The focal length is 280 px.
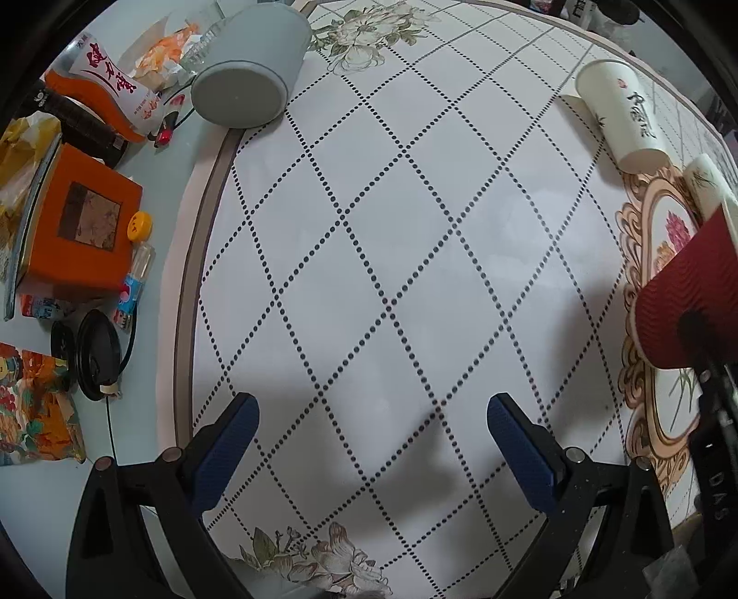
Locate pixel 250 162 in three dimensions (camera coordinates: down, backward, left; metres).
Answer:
(-0.114, -0.179, 0.091)

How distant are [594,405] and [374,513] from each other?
159 millimetres

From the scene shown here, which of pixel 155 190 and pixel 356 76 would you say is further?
pixel 155 190

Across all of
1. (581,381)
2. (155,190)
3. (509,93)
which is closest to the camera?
(581,381)

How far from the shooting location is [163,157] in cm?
20.3

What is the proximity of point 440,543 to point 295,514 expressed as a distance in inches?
3.92

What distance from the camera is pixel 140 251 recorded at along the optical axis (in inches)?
7.41

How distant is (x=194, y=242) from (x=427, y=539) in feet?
0.872

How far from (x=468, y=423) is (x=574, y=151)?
21.4 centimetres

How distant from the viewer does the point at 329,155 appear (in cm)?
17.1

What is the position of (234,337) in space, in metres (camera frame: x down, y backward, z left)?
(0.016, -0.167, 0.088)

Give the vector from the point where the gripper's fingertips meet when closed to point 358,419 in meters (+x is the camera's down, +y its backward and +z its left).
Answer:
(0.026, -0.023, 0.007)

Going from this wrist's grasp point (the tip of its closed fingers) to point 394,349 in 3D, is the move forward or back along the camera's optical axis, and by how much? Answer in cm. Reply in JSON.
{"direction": "forward", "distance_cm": 2.4}

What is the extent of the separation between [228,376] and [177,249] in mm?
109

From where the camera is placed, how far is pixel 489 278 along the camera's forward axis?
0.152 metres

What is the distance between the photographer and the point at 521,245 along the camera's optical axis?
5.94 inches

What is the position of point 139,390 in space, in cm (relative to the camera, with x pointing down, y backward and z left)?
(6.9, -18.2, 20.5)

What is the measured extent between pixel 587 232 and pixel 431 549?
23.9cm

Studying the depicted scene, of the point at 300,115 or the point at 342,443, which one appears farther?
the point at 300,115

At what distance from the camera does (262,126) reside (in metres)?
0.182

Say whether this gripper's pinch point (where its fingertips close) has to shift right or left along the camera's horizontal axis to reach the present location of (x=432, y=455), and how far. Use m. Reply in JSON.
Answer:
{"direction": "right", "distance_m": 0.036}

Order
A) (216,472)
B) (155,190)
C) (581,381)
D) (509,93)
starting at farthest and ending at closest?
(155,190) > (509,93) > (581,381) > (216,472)

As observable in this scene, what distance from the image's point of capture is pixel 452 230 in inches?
6.17

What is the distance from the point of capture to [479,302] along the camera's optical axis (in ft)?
0.496

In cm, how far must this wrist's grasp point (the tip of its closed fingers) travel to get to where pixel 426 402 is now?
3.9

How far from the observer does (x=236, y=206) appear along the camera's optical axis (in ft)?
0.579

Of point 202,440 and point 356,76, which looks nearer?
point 202,440
